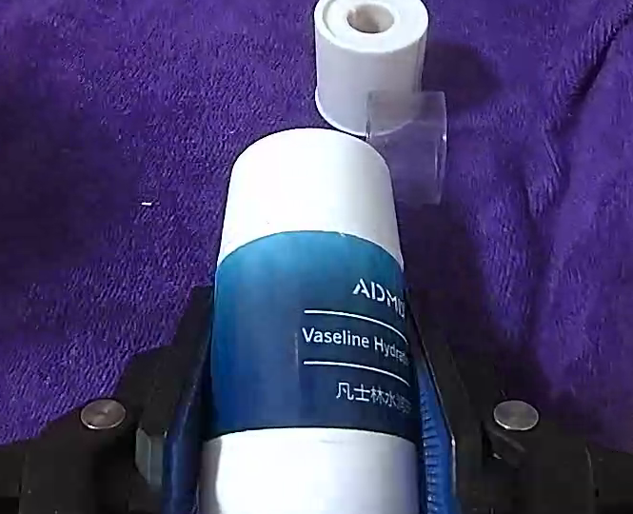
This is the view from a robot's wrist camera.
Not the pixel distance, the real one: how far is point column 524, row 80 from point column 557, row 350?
It's about 0.081 meters.

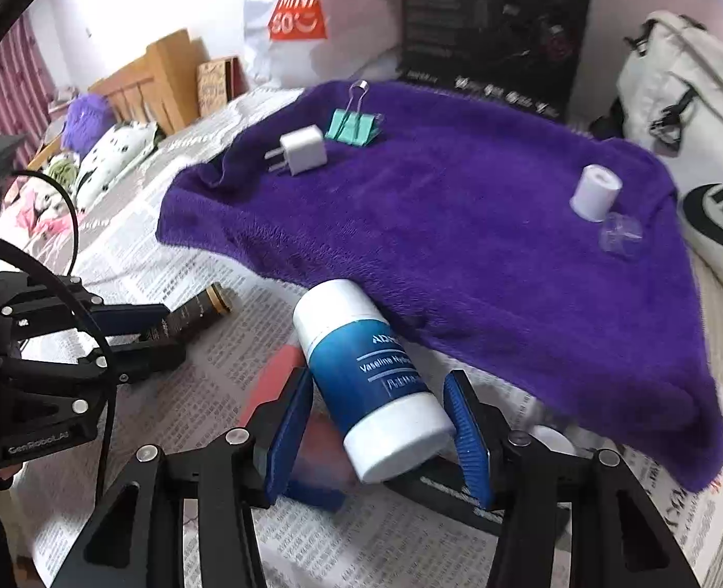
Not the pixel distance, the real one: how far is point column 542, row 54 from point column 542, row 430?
It's about 0.343 meters.

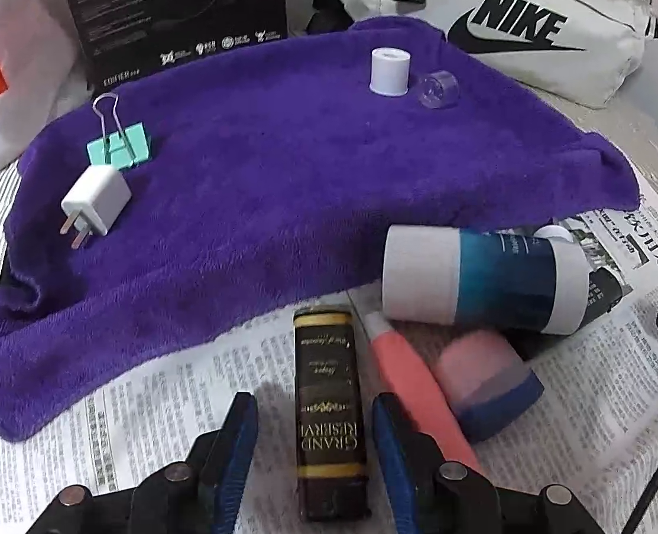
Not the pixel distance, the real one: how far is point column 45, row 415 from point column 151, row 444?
It's about 0.055 meters.

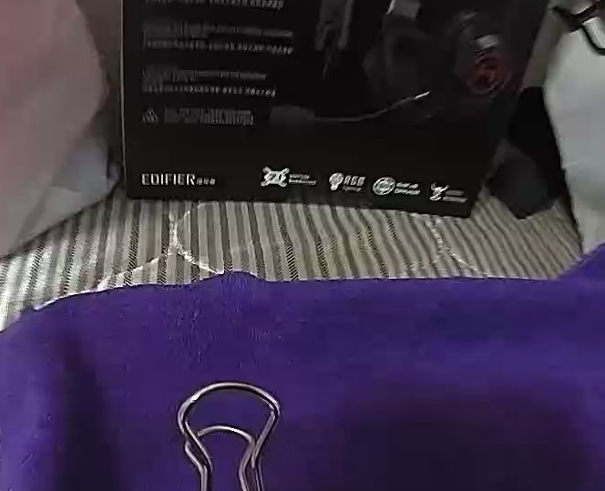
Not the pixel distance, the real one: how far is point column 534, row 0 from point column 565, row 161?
It's about 0.129 meters.

